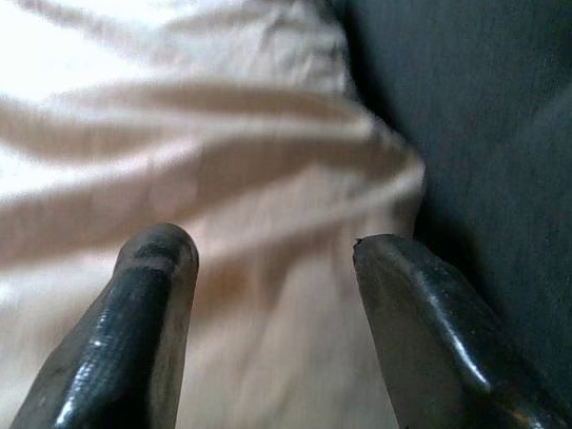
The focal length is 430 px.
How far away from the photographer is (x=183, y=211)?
6.39 inches

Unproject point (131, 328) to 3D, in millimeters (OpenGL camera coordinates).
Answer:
(-22, -16, -60)

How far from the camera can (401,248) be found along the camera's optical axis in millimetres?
82

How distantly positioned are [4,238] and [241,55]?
0.15m

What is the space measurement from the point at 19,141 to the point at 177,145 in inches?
2.85

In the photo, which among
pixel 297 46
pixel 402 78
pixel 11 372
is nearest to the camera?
pixel 11 372

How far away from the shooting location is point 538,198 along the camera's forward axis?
0.607ft

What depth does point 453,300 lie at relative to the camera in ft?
0.22

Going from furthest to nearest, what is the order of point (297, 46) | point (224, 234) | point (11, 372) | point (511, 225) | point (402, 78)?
point (402, 78) > point (297, 46) > point (511, 225) > point (224, 234) > point (11, 372)

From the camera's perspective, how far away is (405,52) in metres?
0.30

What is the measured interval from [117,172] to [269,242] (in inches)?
2.67

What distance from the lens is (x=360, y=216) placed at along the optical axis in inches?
6.75

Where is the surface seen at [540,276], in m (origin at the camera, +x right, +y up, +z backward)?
(0.109, -0.027, -0.183)

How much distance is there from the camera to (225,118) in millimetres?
190

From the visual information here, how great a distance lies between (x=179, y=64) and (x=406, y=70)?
0.17 m

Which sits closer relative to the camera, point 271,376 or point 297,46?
point 271,376

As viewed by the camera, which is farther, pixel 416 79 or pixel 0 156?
pixel 416 79

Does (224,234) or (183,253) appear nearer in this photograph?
(183,253)

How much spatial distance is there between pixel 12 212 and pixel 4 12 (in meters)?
0.22

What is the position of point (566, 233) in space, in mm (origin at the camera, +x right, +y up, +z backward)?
(112, -8, -170)

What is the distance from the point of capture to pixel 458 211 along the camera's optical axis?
244 millimetres

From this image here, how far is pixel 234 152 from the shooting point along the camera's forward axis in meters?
0.18

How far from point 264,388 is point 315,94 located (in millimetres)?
147
